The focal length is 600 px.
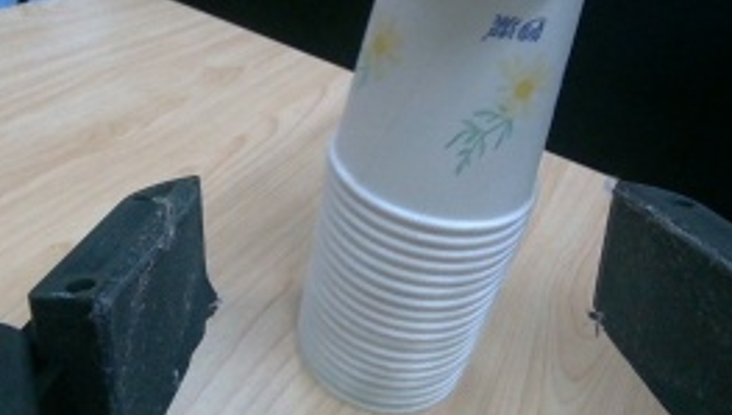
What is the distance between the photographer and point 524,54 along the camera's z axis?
170 mm

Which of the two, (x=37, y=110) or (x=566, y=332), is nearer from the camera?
(x=566, y=332)

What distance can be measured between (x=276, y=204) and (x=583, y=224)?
18.6 centimetres

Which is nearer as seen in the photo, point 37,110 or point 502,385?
point 502,385

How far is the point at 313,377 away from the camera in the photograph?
0.24 metres

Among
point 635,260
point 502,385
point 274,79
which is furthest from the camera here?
point 274,79

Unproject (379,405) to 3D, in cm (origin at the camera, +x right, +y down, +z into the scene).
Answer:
(0.5, 7.7, 23.7)

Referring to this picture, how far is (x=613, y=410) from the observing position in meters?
0.26

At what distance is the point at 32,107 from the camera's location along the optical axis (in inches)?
14.04

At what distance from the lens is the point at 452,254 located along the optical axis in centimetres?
19.9

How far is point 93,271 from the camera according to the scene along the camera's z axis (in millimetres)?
70

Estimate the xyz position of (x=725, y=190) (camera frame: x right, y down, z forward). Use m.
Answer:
(0.619, -0.029, 1.056)

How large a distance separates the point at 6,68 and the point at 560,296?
373mm

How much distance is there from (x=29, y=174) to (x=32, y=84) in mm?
100

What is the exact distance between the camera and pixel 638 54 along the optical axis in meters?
1.03

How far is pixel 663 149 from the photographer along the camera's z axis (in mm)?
1070

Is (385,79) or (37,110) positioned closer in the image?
(385,79)

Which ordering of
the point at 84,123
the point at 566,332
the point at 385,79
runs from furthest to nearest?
the point at 84,123 > the point at 566,332 > the point at 385,79

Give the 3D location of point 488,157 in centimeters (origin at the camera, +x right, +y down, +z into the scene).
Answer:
(3.7, -1.5, 18.6)

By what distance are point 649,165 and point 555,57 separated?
1.02 m

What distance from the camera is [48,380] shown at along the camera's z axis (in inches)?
2.55

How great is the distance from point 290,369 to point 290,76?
0.27m

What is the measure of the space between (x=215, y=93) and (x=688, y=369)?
0.38m
